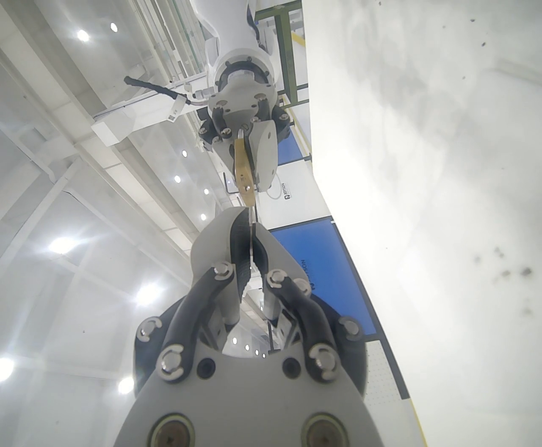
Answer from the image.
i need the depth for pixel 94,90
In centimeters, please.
320.9 cm

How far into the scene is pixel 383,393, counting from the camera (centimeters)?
155.2 cm

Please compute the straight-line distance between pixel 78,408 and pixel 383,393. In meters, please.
3.430 m

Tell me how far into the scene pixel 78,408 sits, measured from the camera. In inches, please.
87.0 in

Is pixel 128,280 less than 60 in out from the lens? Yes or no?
No

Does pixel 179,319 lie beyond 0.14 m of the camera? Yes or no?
No

